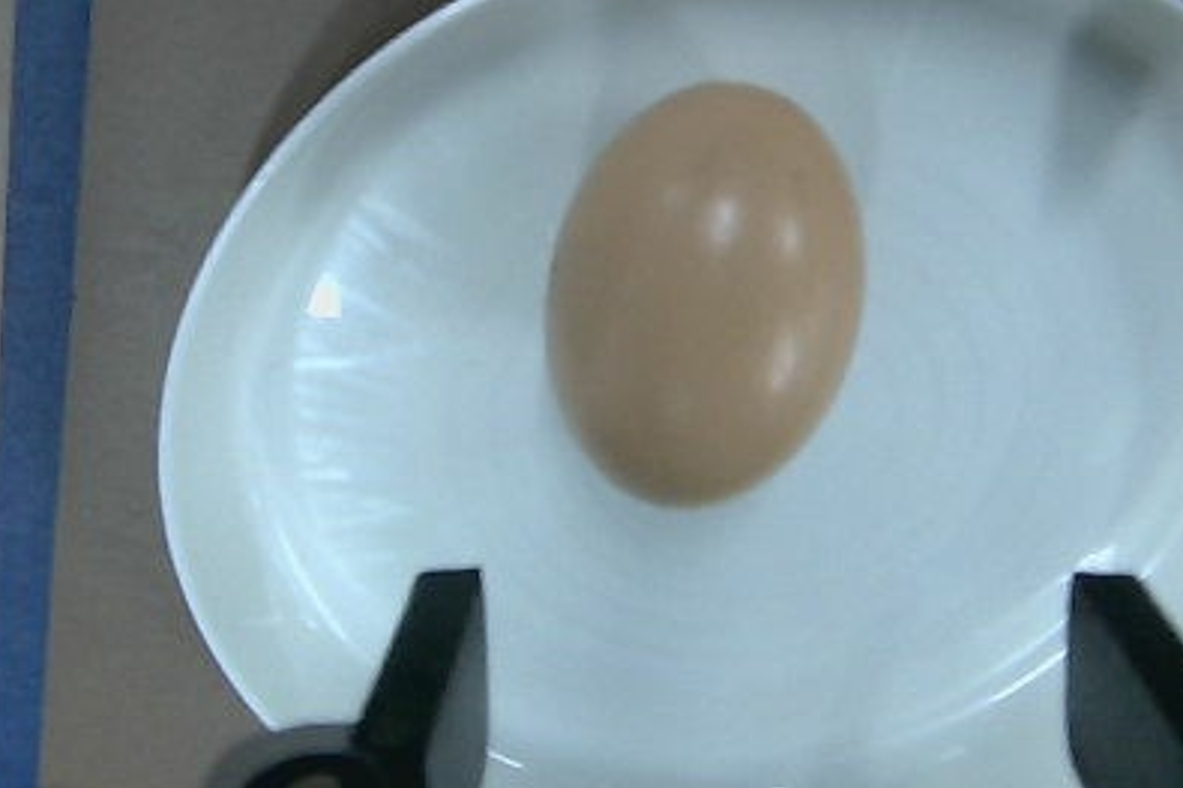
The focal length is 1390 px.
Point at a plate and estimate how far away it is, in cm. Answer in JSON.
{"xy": [1169, 247], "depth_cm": 21.5}
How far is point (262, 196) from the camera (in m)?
0.19
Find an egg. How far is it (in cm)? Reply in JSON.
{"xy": [705, 289], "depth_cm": 20.8}
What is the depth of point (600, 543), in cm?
23.4
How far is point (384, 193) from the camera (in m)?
0.20
